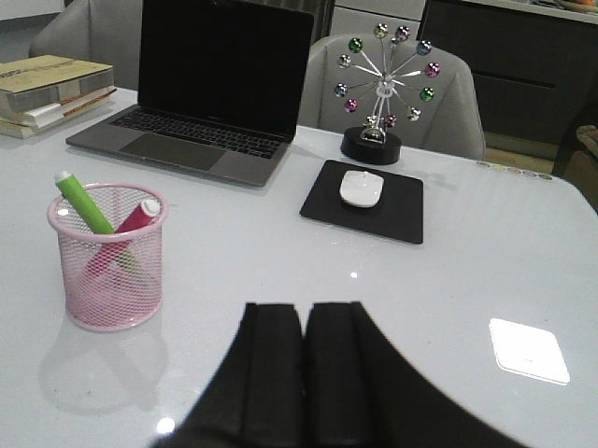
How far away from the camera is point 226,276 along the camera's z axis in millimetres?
474

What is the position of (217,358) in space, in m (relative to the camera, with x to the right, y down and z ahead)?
(-0.065, 0.121, 0.382)

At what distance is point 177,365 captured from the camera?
37.2 cm

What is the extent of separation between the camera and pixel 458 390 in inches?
15.30

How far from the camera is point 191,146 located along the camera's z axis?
0.719 meters

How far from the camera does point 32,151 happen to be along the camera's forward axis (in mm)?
655

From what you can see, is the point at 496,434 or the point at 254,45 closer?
the point at 496,434

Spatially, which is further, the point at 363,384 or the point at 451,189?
the point at 451,189

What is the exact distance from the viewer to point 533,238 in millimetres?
639

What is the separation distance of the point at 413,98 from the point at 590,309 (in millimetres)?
592

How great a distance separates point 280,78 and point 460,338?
526 mm

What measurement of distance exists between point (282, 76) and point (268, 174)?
0.211 metres

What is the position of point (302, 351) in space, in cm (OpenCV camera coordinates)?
(0.1, 2.9, 9.7)

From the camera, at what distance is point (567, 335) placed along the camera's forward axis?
469 mm

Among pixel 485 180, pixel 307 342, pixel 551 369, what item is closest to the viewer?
pixel 307 342

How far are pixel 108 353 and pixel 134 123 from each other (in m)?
0.488

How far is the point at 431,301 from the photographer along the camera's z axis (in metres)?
0.486

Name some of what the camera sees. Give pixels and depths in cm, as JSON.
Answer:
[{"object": "green marker", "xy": [83, 205], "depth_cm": 37.9}]
